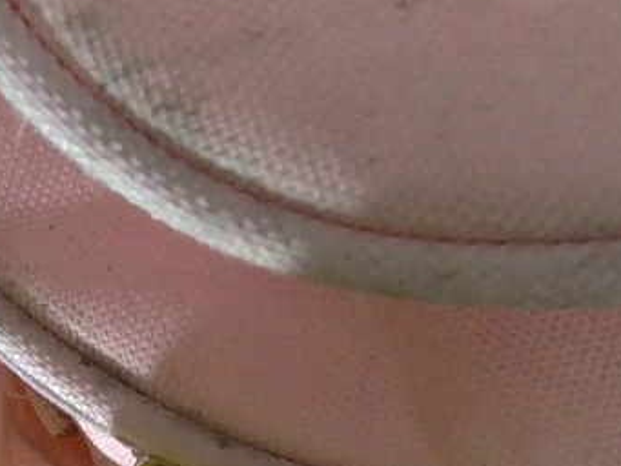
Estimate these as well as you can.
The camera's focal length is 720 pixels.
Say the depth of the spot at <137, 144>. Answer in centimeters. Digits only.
6.1
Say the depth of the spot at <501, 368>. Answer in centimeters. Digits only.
6.3
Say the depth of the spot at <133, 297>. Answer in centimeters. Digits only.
6.6
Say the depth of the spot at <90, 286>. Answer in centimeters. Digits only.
6.7
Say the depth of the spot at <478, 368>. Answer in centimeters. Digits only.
6.3
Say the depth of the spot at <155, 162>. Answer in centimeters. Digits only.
6.0
